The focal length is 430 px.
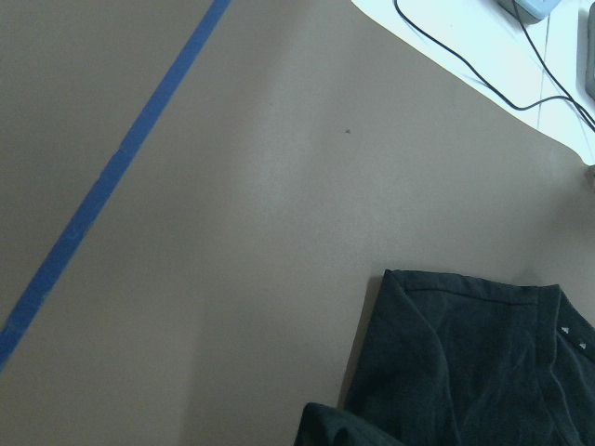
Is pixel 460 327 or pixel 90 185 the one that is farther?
pixel 460 327

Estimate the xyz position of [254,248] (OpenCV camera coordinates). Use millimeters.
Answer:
(-27, 14, 262)

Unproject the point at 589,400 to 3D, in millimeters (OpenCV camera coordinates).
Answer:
(224, 135, 330)

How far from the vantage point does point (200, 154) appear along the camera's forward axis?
10.46 inches

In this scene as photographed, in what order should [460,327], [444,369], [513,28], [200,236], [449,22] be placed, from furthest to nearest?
[513,28], [449,22], [460,327], [444,369], [200,236]

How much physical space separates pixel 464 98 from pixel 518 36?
0.354 metres

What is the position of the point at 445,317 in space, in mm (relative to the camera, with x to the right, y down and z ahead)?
(102, 64, 300)

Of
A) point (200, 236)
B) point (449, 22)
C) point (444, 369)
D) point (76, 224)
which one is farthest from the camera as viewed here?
point (449, 22)

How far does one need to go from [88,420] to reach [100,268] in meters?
0.073

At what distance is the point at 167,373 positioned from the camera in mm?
223

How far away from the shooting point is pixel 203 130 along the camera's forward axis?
27.1 centimetres

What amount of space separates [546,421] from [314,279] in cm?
20.2

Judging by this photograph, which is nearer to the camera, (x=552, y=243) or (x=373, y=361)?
(x=373, y=361)

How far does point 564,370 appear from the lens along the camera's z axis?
32.9cm

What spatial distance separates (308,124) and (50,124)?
15.9cm

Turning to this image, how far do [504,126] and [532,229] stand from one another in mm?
97

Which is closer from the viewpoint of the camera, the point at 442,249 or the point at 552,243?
the point at 442,249

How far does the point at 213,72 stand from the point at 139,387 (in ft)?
0.648

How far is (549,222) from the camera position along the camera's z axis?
0.379 meters

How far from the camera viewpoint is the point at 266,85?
11.81 inches

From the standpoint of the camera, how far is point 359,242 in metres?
0.294

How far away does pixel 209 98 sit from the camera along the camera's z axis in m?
0.279

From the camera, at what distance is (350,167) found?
1.015 feet
